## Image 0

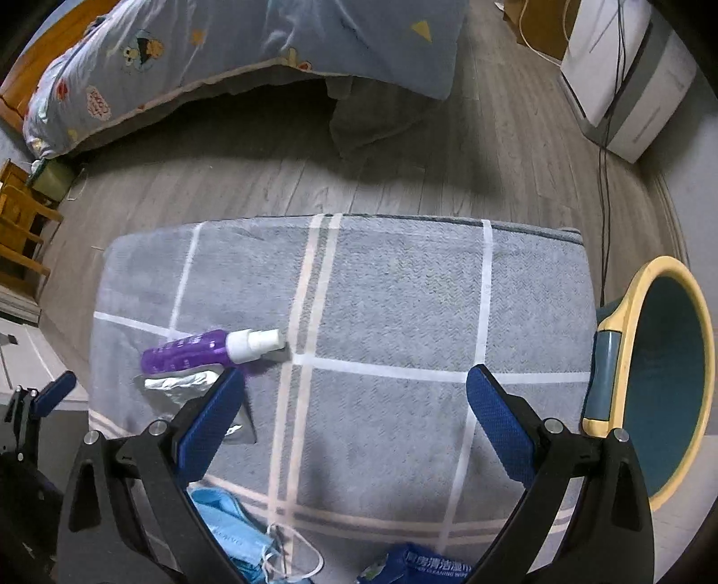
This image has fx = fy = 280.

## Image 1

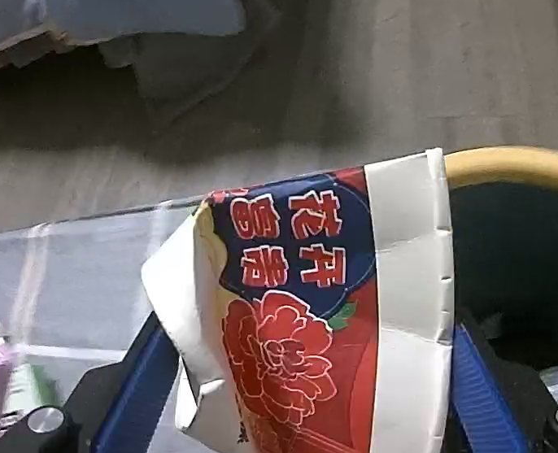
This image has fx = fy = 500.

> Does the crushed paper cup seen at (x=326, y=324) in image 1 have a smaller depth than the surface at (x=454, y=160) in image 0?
Yes
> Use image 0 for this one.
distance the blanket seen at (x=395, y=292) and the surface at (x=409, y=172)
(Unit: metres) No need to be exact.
Around 0.38 metres
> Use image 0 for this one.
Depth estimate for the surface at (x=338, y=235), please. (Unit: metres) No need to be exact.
Around 0.20 metres
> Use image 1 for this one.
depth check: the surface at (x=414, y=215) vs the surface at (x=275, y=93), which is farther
The surface at (x=275, y=93)
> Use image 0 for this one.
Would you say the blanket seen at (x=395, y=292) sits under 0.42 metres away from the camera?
Yes
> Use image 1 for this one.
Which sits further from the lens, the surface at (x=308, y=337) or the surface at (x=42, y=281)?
The surface at (x=42, y=281)
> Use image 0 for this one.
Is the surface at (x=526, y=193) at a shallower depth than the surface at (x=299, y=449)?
No
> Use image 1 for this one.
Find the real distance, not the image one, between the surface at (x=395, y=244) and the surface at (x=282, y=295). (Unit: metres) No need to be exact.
Around 0.03 metres
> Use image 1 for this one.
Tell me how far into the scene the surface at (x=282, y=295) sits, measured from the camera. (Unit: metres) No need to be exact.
Around 0.12 metres
